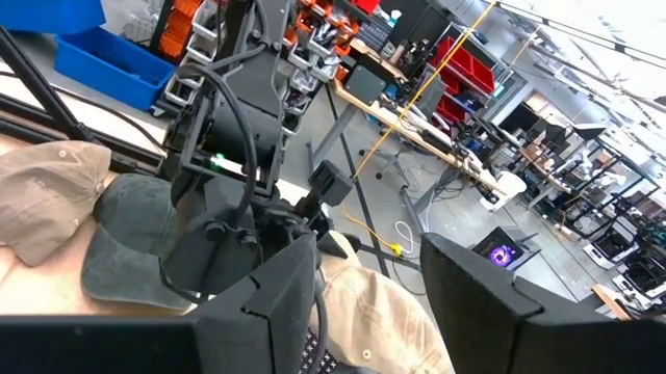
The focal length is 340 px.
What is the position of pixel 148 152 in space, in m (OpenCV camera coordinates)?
(-0.368, -0.074, 0.661)

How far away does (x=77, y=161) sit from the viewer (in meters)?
0.47

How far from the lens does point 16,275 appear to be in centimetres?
40.9

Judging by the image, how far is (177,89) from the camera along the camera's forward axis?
2.14 metres

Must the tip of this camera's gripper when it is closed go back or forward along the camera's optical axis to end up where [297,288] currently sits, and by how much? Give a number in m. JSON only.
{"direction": "back", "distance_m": 0.033}

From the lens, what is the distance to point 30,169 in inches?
17.04

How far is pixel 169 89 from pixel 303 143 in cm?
124.5

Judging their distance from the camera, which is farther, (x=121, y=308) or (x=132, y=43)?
(x=132, y=43)

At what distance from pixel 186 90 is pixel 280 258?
2335 mm

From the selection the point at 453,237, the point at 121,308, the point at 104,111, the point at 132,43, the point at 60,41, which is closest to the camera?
the point at 121,308

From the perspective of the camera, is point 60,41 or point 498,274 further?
point 60,41

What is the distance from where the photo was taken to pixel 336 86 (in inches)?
88.62

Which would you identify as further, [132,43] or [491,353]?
[132,43]

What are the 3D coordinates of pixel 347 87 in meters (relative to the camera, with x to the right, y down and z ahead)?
(0.085, -0.682, 2.249)

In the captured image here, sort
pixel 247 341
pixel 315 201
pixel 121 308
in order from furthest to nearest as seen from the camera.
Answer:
1. pixel 121 308
2. pixel 315 201
3. pixel 247 341

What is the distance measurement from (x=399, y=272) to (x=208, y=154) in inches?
95.16

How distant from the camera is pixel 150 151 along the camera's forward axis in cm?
66.6

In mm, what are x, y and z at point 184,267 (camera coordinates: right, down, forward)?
(-105, 55, 235)

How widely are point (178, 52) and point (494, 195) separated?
2865 mm

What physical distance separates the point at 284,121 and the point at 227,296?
2387 mm

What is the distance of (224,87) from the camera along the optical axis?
267 millimetres

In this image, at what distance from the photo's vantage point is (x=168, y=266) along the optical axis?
0.23 meters

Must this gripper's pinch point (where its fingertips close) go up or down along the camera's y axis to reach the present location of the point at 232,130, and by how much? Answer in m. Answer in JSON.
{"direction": "up", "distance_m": 0.069}

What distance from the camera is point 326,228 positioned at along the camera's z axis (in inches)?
14.38

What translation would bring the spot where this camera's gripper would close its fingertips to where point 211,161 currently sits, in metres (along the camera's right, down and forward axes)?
(-0.113, -0.042, 0.172)

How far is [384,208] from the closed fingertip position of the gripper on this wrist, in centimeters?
308.2

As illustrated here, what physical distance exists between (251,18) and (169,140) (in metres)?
0.36
